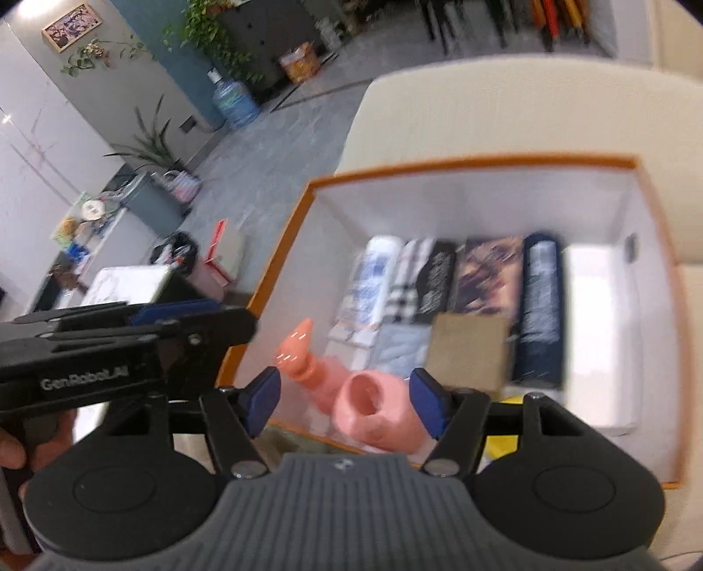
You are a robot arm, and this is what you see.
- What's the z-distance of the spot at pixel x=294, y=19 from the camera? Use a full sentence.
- Looking through the camera, the spot at pixel x=294, y=19 is about 263.7 centimeters away.
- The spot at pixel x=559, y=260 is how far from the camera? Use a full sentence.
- The range from the camera to the spot at pixel x=559, y=260 is 25.2 centimeters.
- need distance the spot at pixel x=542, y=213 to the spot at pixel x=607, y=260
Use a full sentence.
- The distance of the spot at pixel x=542, y=213 from the spot at pixel x=607, y=260 is about 7.8 centimeters.
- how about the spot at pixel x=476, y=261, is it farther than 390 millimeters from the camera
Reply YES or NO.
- NO
